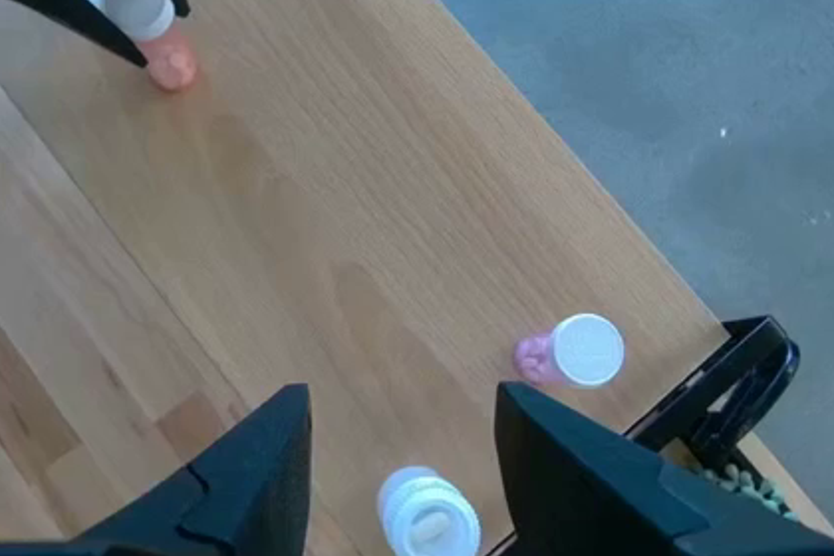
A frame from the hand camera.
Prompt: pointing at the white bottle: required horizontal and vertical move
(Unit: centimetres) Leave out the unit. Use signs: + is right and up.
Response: (1.3, -9.6)

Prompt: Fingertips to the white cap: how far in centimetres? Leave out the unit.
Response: 14.6

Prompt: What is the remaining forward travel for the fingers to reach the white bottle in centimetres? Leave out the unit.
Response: 8.9

